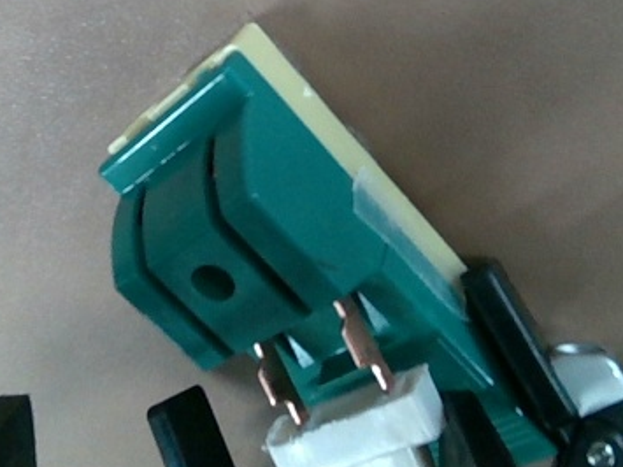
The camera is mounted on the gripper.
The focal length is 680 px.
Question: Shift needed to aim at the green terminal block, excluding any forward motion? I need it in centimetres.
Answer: 0.7 centimeters to the right, 5.3 centimeters up.

